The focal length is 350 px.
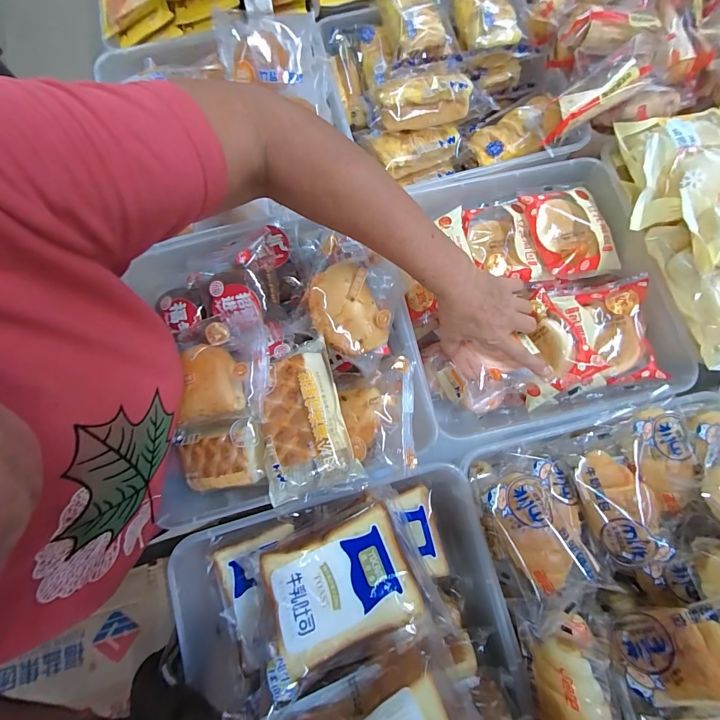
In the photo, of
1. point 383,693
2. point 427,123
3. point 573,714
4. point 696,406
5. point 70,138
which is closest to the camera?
point 70,138

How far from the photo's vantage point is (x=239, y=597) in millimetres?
311

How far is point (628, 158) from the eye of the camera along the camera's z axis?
1.245 feet

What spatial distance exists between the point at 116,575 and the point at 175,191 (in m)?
0.272

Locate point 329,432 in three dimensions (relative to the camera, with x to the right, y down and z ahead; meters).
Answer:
(-0.027, 0.063, 0.305)

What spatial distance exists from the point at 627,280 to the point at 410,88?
314 mm

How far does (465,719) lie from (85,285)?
1.151 ft

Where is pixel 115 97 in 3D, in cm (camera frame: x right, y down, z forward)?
(-12.5, -13.4, 18.0)

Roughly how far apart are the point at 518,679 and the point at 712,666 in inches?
4.99

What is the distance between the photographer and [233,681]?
0.926ft

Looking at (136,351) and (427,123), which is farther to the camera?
(427,123)

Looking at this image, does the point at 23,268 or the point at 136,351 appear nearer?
the point at 23,268

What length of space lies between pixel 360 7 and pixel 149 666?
0.716m

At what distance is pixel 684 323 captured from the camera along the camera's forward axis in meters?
0.353

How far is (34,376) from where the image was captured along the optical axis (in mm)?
190

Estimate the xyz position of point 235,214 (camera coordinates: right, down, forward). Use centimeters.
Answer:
(-13.2, -15.4, 37.4)

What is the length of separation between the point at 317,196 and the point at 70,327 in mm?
177

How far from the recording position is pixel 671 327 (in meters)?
0.362

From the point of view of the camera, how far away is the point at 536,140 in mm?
413

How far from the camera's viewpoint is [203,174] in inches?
8.13

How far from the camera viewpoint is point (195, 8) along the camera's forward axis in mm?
409

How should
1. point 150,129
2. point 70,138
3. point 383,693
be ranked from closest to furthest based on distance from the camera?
point 70,138
point 150,129
point 383,693

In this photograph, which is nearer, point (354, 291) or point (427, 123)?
point (354, 291)
